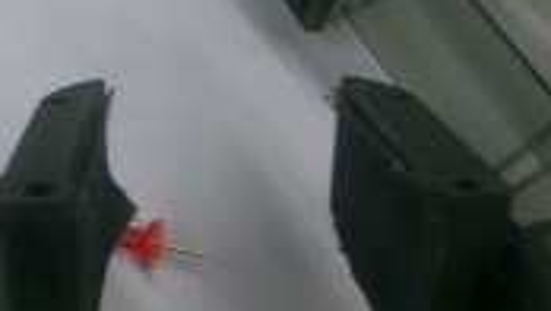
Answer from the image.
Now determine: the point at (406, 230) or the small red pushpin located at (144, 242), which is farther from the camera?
the small red pushpin located at (144, 242)
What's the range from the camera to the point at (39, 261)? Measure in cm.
7.2 centimeters
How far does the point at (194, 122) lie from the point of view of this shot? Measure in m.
0.141 meters
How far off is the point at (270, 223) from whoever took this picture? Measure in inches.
5.4 inches
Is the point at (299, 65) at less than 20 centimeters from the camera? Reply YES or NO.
YES
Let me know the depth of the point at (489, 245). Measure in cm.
7.5 centimeters
